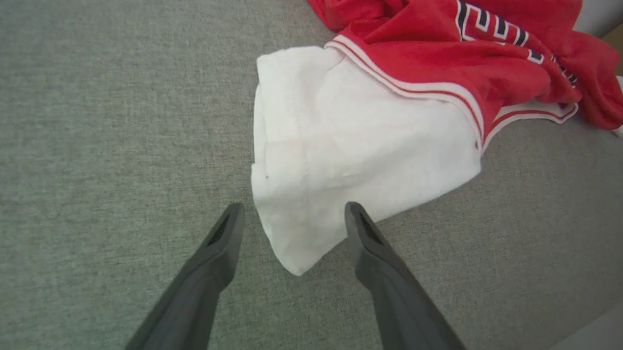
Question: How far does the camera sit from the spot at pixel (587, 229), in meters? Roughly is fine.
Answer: ~0.21 meters

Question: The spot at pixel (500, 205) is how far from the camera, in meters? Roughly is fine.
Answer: ~0.18 meters

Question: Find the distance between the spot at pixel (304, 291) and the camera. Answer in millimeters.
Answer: ~126 millimeters

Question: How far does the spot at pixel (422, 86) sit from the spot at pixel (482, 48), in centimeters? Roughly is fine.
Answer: ~7 centimeters

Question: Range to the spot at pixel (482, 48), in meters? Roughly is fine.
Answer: ~0.17 meters

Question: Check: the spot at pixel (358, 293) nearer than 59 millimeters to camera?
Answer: no

